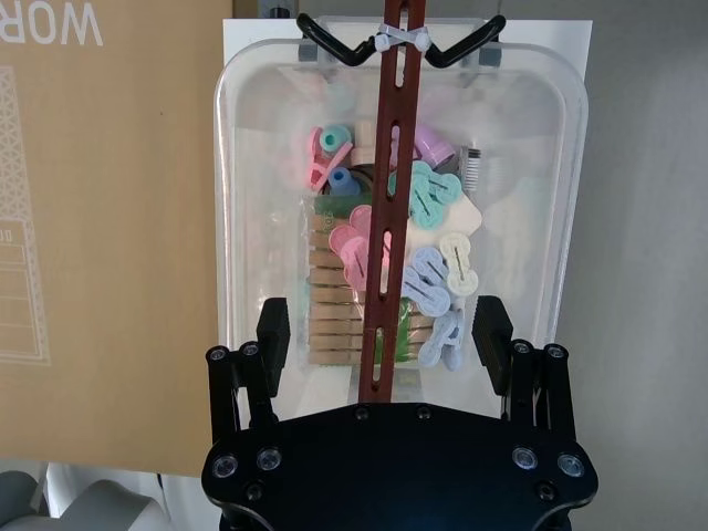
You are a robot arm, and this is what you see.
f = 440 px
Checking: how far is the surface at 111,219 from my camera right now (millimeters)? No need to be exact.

453

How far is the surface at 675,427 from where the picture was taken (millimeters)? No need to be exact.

1028

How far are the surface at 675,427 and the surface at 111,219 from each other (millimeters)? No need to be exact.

1254

